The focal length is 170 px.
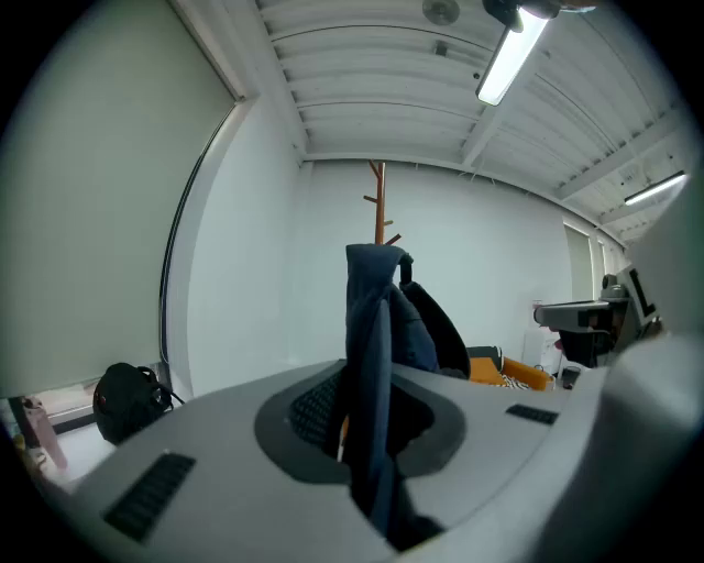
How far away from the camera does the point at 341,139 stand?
1370 mm

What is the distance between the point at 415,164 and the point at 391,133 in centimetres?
42.0

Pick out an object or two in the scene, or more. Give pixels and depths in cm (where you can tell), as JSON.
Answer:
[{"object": "wooden coat rack", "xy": [378, 209], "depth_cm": 58.3}, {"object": "blue jacket", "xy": [374, 320]}]

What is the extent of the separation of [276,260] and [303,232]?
0.388 meters

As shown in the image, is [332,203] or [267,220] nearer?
[267,220]

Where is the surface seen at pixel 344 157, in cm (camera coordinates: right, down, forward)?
(-8.0, -129.7, 148.7)

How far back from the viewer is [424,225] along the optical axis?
147.1 centimetres

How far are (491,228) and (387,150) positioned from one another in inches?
53.39

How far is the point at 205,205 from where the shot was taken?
58.7 cm

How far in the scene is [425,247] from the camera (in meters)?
1.461

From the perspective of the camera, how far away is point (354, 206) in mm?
1513

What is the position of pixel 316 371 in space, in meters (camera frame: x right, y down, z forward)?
(-0.022, 0.054, 0.092)

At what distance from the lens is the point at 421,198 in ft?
4.873

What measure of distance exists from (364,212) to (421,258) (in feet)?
2.268

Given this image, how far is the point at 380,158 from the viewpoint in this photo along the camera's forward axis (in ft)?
4.742

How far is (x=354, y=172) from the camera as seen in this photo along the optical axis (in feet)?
5.043

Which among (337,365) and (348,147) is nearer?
(337,365)

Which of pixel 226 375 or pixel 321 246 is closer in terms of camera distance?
pixel 226 375
